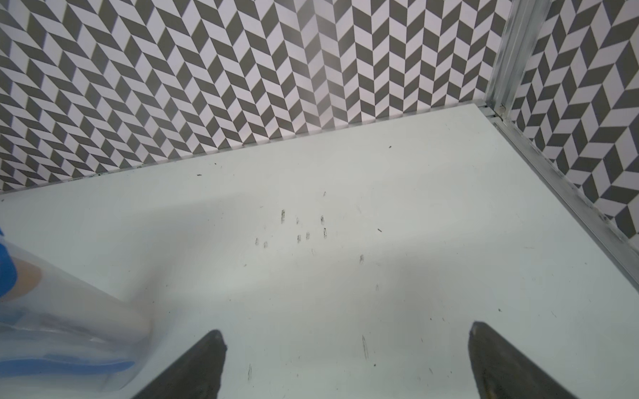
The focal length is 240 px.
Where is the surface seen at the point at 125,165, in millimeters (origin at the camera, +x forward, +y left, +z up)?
(485, 372, 60)

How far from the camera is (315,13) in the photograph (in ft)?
1.092

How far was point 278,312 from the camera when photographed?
23.0 centimetres

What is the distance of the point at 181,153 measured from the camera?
18.53 inches

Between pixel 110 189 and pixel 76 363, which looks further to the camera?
pixel 110 189

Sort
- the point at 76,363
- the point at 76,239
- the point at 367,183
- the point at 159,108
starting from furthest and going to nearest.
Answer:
1. the point at 159,108
2. the point at 76,239
3. the point at 367,183
4. the point at 76,363

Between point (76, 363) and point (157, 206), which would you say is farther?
point (157, 206)

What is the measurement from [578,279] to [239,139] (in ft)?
1.589

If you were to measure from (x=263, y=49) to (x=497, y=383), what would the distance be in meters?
0.416

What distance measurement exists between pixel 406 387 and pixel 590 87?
14.57 inches

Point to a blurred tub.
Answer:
(44,314)

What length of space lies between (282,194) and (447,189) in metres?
0.215

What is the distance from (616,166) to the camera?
0.799 feet

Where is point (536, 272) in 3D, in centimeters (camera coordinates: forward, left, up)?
(20.8, -20.0, -6.3)

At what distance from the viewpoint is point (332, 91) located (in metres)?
0.399

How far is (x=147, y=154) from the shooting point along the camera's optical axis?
18.74 inches

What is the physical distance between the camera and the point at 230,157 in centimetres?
42.8

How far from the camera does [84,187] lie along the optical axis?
0.449 metres
